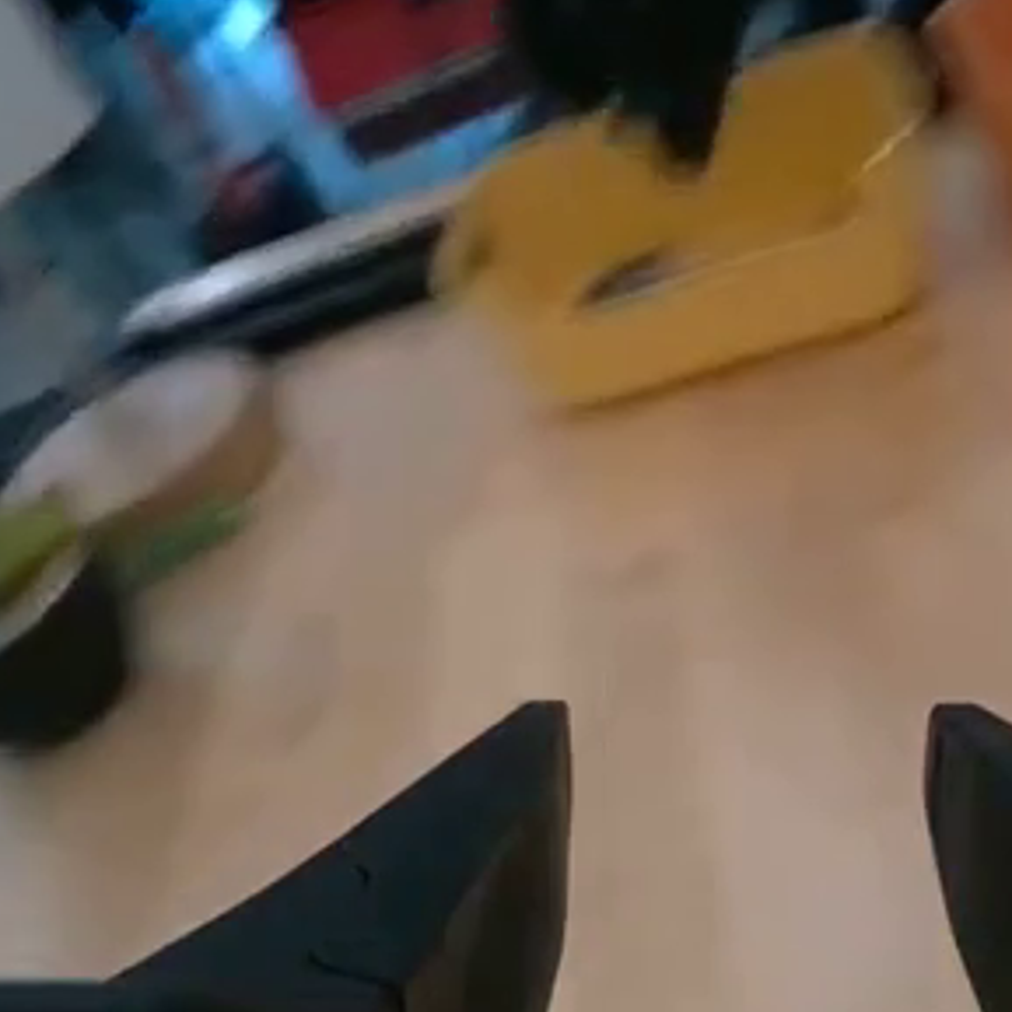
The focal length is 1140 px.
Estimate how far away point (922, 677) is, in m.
0.336
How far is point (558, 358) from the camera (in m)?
0.467
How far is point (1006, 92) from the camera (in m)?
0.431
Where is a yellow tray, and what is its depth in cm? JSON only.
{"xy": [747, 285], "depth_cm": 45.1}
